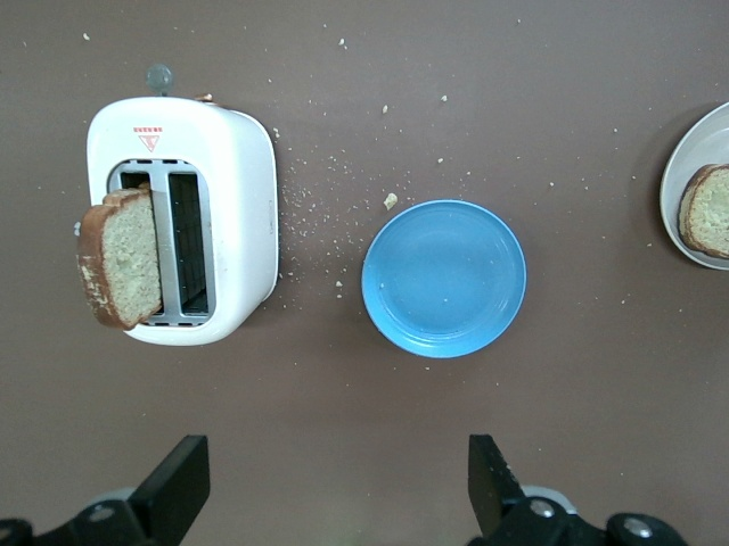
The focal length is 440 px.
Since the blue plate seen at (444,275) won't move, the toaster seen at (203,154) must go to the right in the image to meet it.
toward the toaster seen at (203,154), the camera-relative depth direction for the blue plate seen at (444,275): closer
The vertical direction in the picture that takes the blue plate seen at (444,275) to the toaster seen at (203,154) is up.
